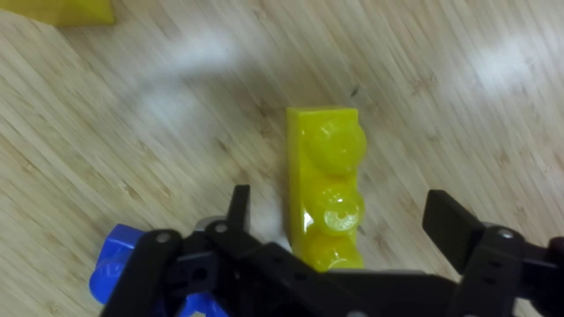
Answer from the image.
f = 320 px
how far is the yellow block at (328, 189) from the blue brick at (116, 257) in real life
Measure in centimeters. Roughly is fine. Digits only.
12
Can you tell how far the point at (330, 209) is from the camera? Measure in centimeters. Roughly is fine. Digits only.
15
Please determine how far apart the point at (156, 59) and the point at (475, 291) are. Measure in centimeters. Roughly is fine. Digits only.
17
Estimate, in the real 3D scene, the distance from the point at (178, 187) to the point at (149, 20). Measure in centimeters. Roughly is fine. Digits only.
9
